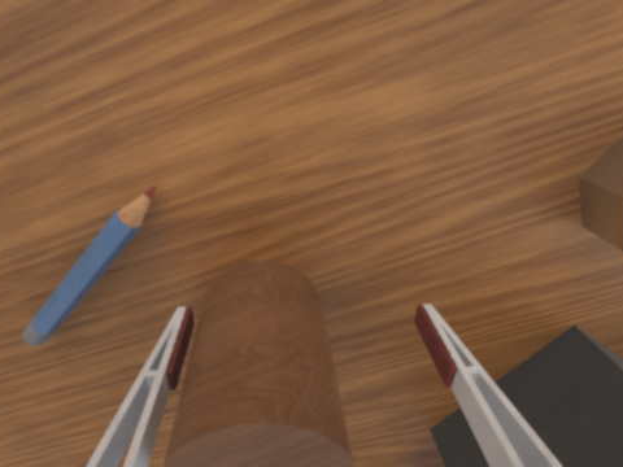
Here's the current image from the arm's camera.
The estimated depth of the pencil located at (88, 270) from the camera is 0.119 meters.
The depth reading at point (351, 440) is 0.200 meters.
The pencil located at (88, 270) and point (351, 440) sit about 0.165 meters from each other.
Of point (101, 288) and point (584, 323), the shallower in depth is point (101, 288).
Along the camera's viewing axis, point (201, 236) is 0.128 meters out.
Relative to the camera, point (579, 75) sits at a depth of 0.116 meters.
